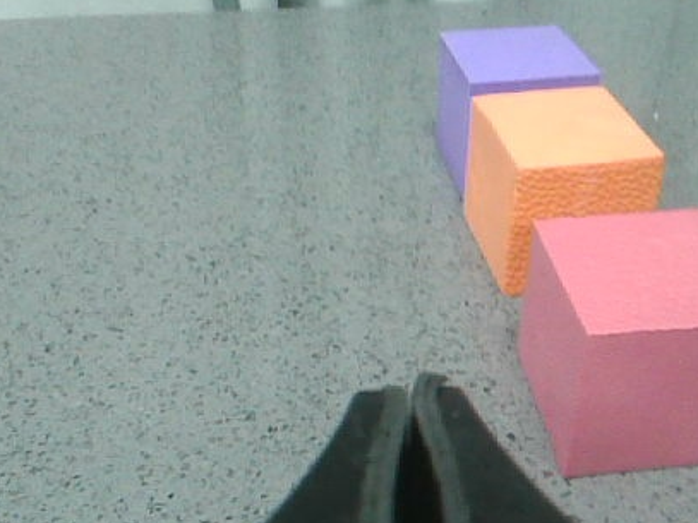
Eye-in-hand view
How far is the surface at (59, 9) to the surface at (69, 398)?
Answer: 38.4 cm
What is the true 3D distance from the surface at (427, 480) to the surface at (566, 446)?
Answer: 17.1 cm
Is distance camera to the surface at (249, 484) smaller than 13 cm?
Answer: no
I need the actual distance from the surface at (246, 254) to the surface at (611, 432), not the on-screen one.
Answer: 17.6 cm
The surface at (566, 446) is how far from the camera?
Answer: 25.6 cm
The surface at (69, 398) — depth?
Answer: 29.8 cm
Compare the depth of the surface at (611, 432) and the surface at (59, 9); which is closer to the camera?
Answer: the surface at (611, 432)
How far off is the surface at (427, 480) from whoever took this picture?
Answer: 9.8 cm
